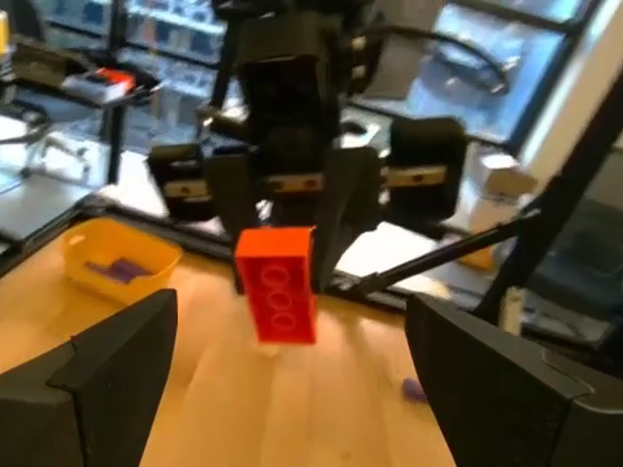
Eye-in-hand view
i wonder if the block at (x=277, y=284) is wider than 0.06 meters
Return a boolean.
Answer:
False
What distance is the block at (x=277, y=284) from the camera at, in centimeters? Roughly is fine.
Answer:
Roughly 20 centimeters from the viewpoint.
